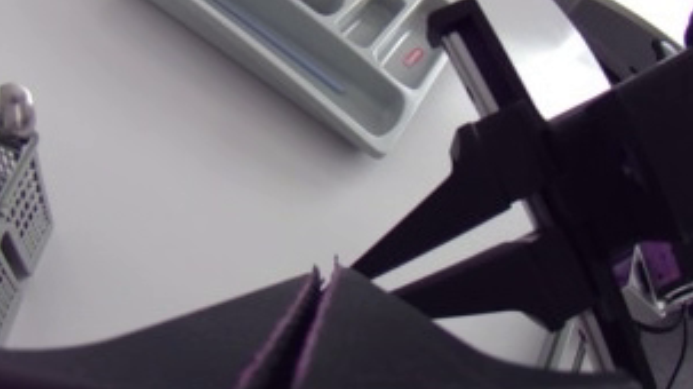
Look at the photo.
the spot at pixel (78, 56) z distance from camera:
17 in
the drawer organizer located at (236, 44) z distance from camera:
18 in
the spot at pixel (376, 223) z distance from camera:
18 in
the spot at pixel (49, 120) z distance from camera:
15 in
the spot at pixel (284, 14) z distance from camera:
20 in
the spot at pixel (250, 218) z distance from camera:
17 in
